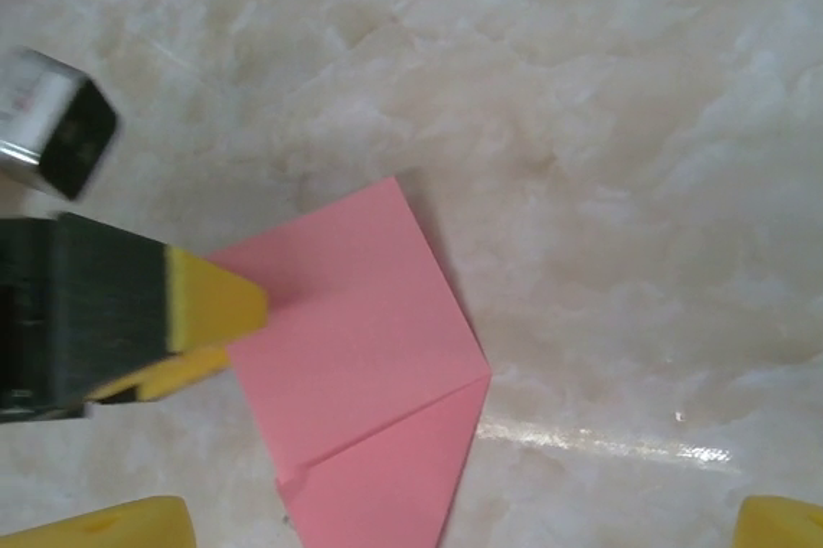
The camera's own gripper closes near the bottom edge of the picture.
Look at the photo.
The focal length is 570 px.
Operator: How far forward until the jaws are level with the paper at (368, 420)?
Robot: In the pointing direction, the distance still to close between the jaws and the paper at (368, 420) is 12.4cm.
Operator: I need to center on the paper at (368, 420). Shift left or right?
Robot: To center on the paper at (368, 420), the arm must translate left.
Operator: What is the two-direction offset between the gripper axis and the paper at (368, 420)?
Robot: To center the paper at (368, 420) on the tool axis, the gripper moves 3.9cm left and 7.1cm down.
